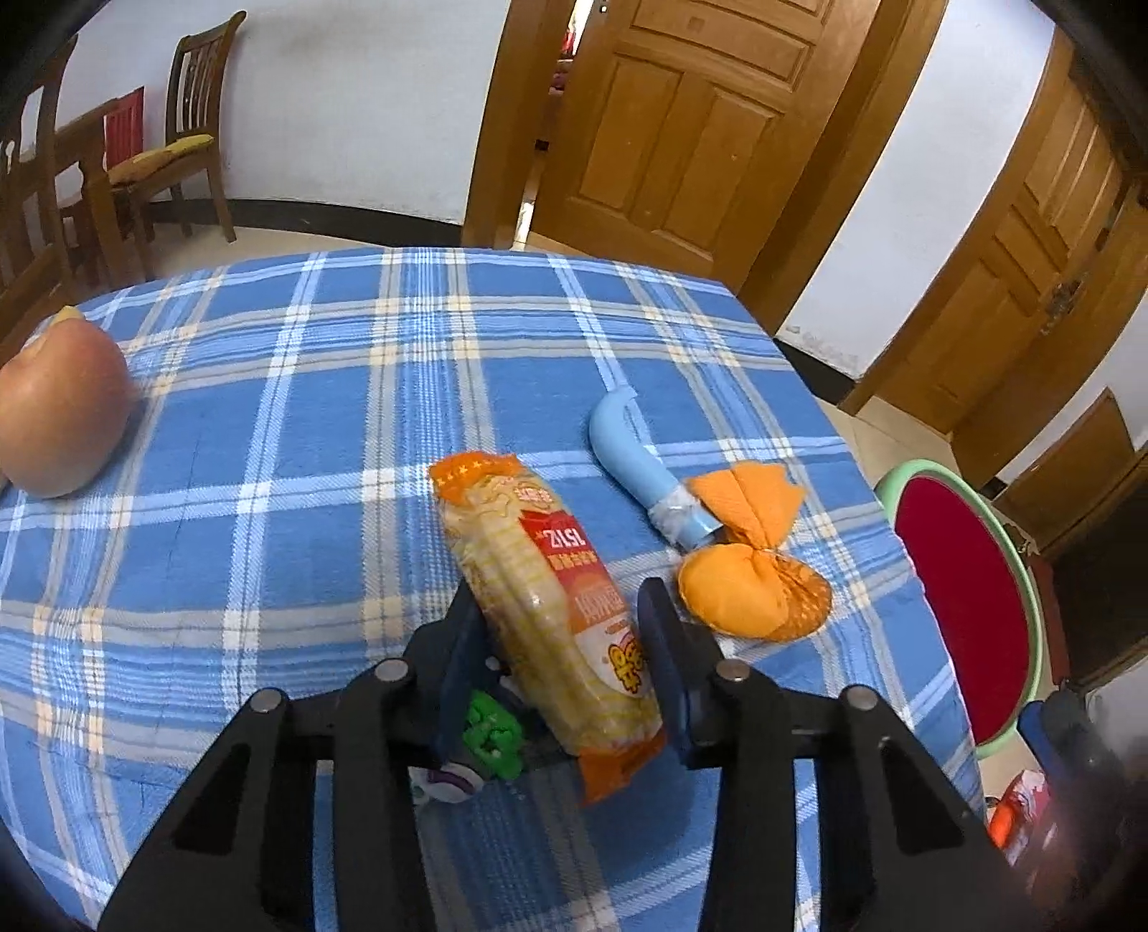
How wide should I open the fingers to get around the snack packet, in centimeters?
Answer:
Width-wise, the snack packet comes in at 3.2 cm.
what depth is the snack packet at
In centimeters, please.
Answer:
The camera's distance to the snack packet comes out to 9.6 cm.
